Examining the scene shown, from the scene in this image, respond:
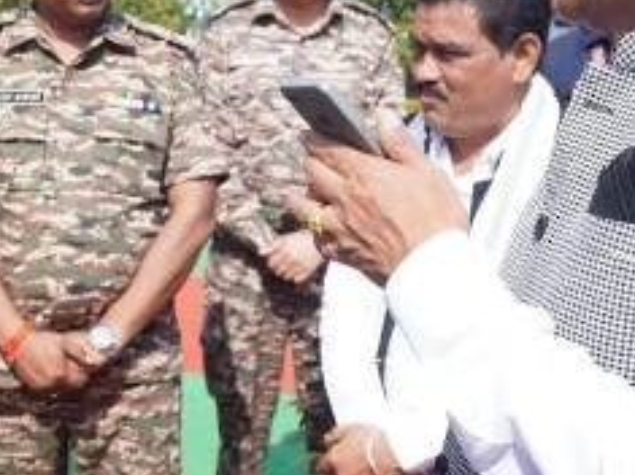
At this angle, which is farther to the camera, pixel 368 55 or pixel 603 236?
pixel 368 55

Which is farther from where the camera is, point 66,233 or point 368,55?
point 368,55

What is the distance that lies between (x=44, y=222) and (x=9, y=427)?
1.78 feet

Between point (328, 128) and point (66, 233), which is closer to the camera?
point (328, 128)

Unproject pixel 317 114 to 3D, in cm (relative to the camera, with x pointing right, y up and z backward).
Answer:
(0, 14, -159)

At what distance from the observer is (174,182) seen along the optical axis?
3.54 meters

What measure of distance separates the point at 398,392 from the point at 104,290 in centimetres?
111

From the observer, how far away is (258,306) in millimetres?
4560

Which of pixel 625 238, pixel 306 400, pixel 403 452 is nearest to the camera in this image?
pixel 625 238

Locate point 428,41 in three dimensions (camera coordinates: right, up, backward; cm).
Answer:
(24, 44, -306)

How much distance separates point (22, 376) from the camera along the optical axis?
329 centimetres

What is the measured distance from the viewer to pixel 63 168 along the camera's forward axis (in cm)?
339

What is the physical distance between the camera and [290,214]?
15.1 feet

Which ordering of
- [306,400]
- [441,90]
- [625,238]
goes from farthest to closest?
[306,400] → [441,90] → [625,238]

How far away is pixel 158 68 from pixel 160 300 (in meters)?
0.62

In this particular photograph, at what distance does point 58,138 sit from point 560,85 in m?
1.61

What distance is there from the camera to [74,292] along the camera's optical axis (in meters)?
3.39

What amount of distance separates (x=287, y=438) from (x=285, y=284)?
2.09m

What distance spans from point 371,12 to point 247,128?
64cm

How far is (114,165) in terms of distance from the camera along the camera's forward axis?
3.43 meters

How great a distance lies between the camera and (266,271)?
4545 millimetres

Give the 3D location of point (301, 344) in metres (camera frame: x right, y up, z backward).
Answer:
(-0.06, -0.36, -4.55)

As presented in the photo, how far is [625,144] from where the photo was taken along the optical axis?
5.05 feet
